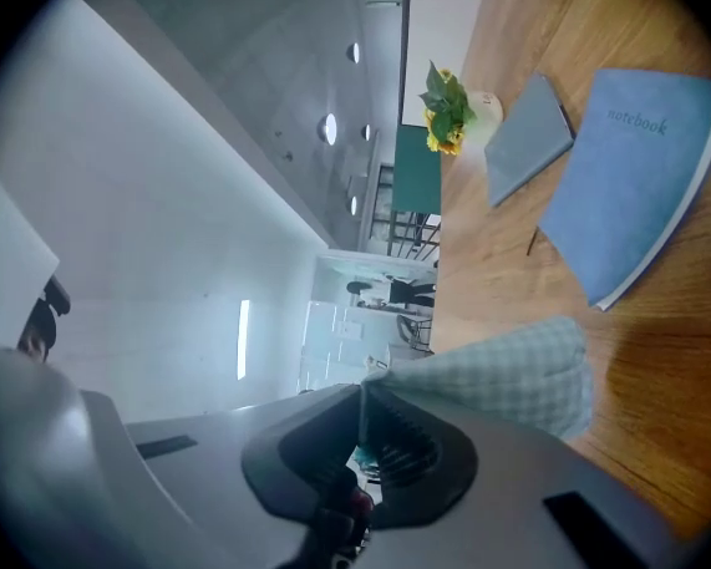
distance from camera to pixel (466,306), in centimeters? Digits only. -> 41.4
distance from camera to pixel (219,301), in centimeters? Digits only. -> 241.6
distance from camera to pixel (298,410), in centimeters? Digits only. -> 7.2
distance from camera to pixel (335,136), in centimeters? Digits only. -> 279.1
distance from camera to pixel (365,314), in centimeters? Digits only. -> 329.8
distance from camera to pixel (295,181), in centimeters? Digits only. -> 339.5
